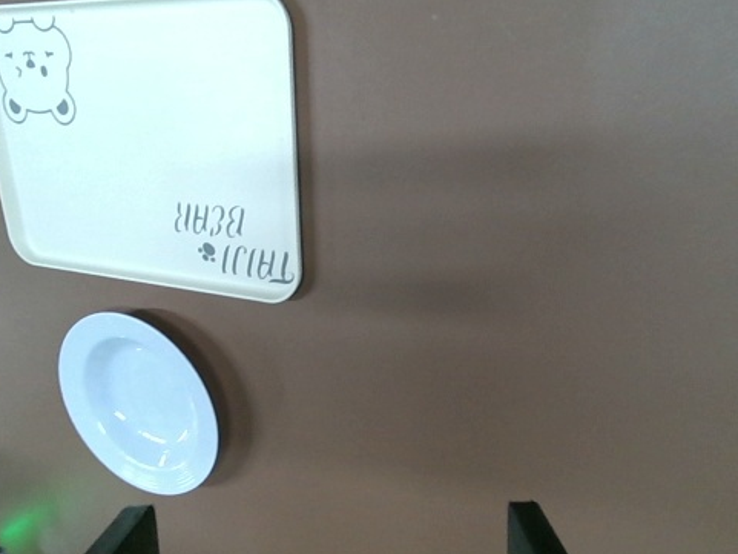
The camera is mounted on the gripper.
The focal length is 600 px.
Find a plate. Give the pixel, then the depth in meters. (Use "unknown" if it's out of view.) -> (137, 405), 0.67 m
